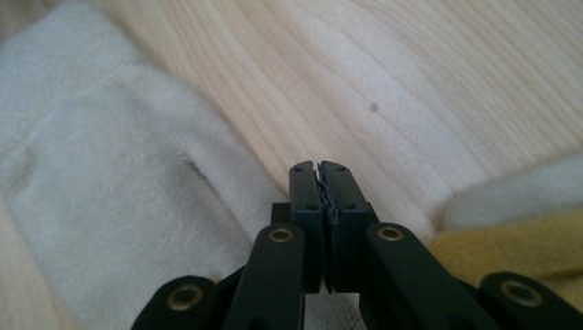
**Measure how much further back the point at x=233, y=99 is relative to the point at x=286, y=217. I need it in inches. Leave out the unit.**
1.9

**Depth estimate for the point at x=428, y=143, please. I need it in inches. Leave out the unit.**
4.6

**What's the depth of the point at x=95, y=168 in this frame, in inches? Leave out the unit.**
3.9

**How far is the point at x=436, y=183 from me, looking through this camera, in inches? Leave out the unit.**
4.5

